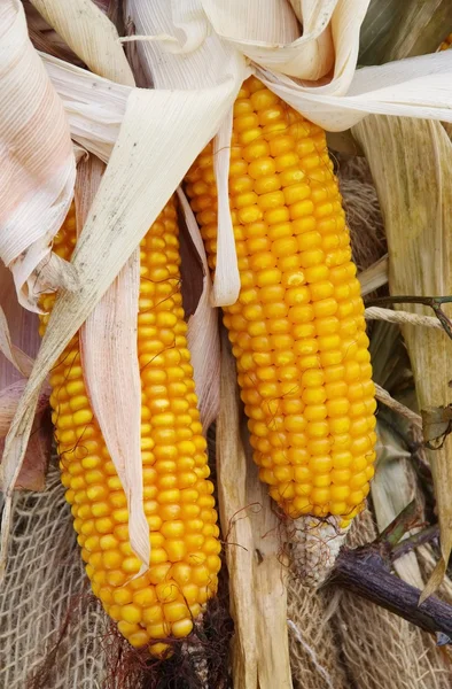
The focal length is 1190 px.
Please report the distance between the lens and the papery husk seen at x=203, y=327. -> Approx. 39.5 centimeters
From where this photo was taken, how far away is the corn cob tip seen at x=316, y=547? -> Approx. 39.1 centimeters
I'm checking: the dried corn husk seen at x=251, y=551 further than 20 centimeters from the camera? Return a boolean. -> True
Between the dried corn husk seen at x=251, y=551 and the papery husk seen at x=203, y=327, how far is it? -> Approx. 7.7 centimeters
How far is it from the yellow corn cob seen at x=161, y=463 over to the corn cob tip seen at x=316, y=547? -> Approx. 6.5 centimeters
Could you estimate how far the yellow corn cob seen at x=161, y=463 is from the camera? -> Approx. 36.1 centimeters
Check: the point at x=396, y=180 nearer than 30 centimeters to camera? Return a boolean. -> False
